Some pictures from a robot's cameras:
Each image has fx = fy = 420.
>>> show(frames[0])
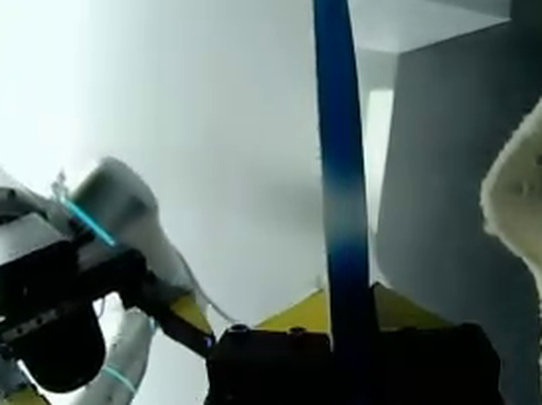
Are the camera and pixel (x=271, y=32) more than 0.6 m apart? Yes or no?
Yes.
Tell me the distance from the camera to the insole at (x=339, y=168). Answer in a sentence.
From the viewpoint of this photo, the insole at (x=339, y=168) is 0.09 m away.
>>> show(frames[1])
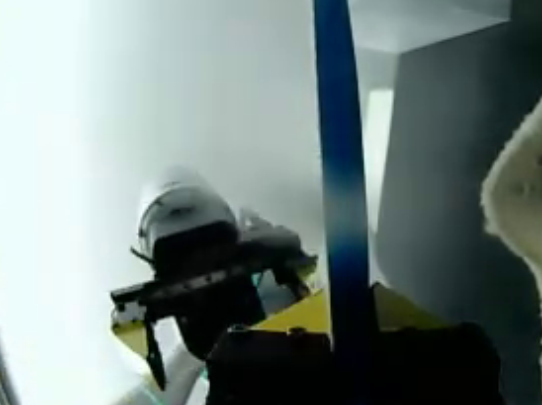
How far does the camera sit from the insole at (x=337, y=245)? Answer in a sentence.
From the viewpoint of this photo, the insole at (x=337, y=245) is 0.09 m away.
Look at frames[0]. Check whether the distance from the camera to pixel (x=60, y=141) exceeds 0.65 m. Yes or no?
Yes.
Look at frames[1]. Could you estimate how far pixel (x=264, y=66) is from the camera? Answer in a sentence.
Pixel (x=264, y=66) appears at a camera distance of 1.48 m.
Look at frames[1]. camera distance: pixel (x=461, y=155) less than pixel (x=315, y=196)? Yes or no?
Yes.
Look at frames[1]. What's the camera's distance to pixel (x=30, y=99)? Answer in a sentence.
The depth at pixel (x=30, y=99) is 1.54 m.
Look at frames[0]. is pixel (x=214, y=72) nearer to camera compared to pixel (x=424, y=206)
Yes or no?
No.
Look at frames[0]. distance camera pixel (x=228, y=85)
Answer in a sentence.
The distance from the camera to pixel (x=228, y=85) comes out to 1.51 m.
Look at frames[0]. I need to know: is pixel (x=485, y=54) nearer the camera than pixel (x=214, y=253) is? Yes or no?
Yes.
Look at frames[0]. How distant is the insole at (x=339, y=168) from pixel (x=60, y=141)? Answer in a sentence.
The segment joining pixel (x=60, y=141) and the insole at (x=339, y=168) has a length of 1.74 m.
